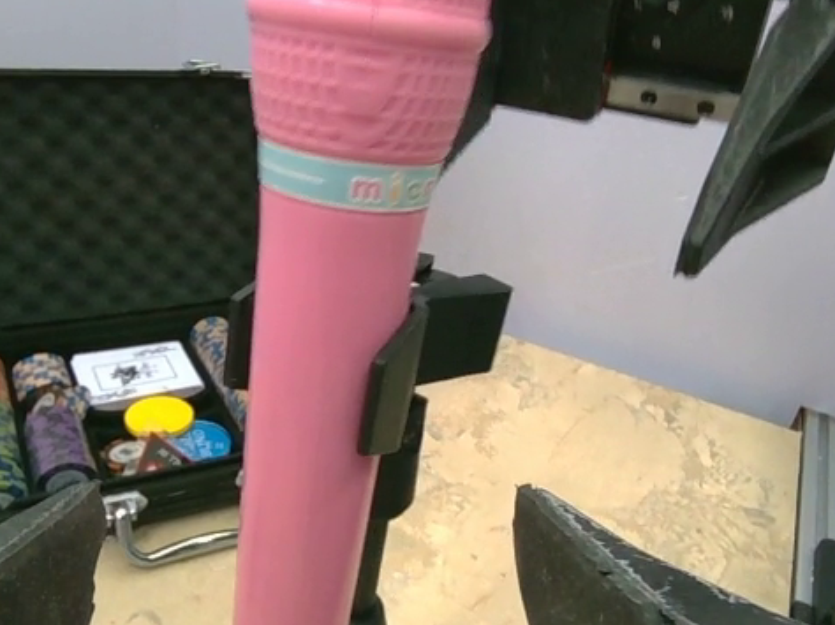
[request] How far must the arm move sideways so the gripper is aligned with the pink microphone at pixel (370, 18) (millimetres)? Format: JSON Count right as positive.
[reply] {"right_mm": 12}
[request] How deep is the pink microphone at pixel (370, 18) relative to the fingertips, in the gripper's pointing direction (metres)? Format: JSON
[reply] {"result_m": 0.044}
